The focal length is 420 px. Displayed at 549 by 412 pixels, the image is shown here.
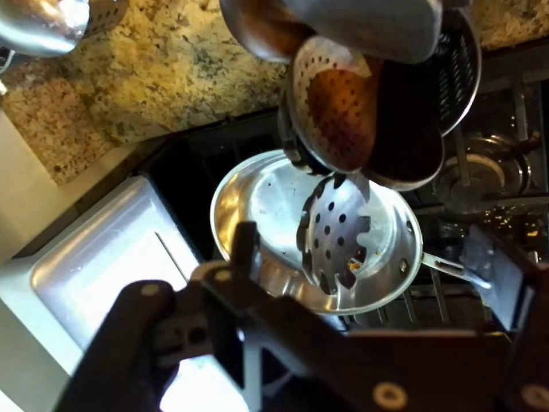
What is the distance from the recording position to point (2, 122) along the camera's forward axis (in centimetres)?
48.6

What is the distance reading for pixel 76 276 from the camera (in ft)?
1.32

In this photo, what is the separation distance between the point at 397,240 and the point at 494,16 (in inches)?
10.46

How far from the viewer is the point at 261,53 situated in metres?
0.27

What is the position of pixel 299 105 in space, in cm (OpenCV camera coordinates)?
(1.5, -5.9, 24.6)

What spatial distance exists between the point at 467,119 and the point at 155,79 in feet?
1.25

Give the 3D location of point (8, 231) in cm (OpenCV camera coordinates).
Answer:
(-29.6, 2.8, 47.8)

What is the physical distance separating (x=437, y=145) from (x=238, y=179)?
11.50 inches

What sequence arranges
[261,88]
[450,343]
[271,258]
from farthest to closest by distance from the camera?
1. [271,258]
2. [261,88]
3. [450,343]

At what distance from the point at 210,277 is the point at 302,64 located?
172 millimetres

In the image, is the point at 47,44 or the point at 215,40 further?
the point at 215,40

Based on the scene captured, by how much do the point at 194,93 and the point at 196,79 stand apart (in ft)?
0.06

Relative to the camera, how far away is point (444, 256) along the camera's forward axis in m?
0.57

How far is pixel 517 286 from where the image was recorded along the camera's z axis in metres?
0.12

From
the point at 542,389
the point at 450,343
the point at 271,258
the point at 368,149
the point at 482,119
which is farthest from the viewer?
the point at 271,258

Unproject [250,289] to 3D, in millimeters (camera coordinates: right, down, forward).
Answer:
(-6, 22, 111)

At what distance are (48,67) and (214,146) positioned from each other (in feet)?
0.75

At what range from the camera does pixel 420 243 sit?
50.2 cm

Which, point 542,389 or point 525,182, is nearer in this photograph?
point 542,389

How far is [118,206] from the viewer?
454mm

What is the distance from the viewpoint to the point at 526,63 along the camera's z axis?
15.62 inches

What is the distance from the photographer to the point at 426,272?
1.925 ft
